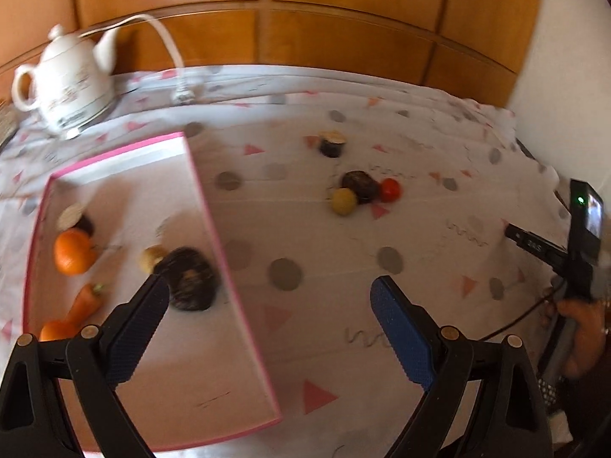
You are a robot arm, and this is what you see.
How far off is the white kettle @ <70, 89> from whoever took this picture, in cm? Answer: 30 cm
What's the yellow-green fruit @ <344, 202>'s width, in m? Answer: 0.03 m
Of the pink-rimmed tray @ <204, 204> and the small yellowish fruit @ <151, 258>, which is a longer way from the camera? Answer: the pink-rimmed tray
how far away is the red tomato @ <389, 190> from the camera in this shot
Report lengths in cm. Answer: 27 cm
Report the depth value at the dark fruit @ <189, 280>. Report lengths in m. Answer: 0.17 m
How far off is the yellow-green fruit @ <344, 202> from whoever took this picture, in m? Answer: 0.25 m
